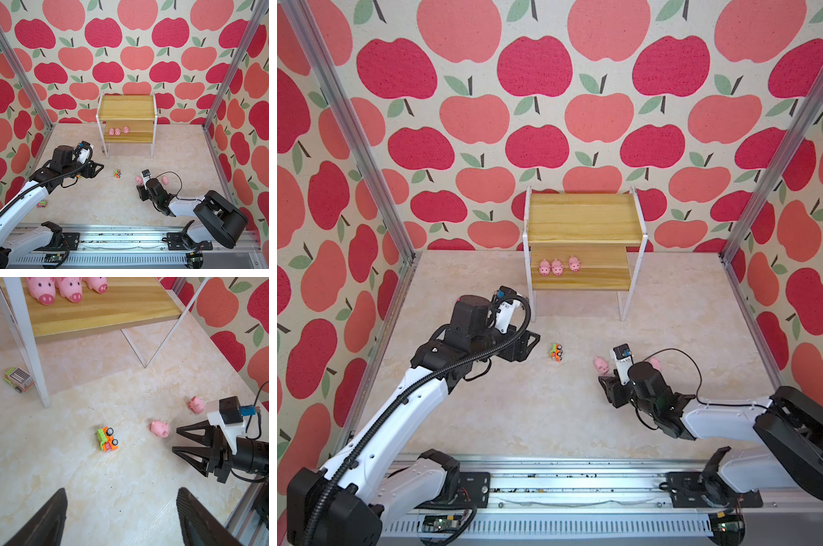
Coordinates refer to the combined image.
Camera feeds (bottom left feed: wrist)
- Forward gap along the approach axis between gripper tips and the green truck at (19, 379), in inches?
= 8.2
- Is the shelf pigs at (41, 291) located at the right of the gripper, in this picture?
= No
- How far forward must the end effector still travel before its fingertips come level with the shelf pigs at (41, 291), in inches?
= 6.3
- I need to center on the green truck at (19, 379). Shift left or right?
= left
